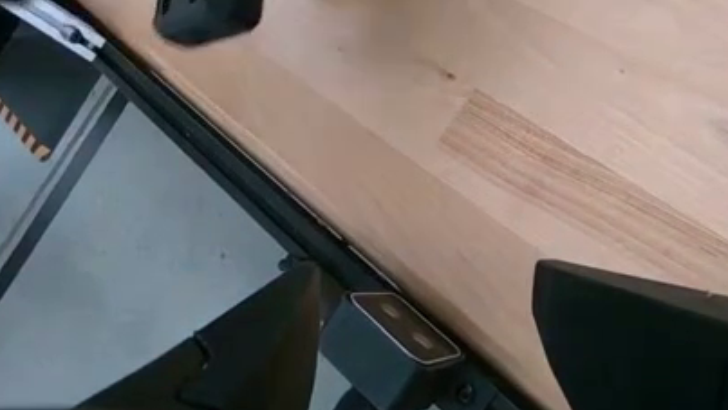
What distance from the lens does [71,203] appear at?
1.704 m

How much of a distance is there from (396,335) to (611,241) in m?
0.100

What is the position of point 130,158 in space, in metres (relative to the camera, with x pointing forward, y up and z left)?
(1.624, 0.130, 0.638)

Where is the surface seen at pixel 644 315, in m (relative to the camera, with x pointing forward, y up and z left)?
(0.074, -0.014, -0.036)

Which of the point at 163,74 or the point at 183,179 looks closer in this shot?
the point at 163,74

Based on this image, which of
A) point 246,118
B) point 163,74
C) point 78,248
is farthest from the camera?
point 78,248

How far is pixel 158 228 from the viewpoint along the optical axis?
1528mm

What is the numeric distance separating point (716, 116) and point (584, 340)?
0.638 ft

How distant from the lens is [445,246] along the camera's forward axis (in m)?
0.279

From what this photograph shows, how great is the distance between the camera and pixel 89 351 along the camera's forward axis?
1.557 meters

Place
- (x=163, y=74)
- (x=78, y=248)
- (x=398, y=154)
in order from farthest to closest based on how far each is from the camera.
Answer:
(x=78, y=248) > (x=163, y=74) > (x=398, y=154)

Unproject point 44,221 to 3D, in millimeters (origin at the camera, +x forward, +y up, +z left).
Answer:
(1743, -47, 936)

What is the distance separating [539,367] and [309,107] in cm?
18.2

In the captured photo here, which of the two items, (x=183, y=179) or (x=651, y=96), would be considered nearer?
(x=651, y=96)

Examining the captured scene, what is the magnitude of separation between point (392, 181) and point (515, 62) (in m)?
0.084

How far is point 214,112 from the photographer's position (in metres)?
0.366

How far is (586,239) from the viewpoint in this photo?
250 mm

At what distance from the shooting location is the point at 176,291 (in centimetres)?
146.0

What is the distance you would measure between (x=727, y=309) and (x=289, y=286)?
60 millimetres

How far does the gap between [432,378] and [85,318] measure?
1580 millimetres

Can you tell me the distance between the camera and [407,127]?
0.300 m

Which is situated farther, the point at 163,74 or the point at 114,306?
the point at 114,306

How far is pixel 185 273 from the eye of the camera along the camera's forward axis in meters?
1.458
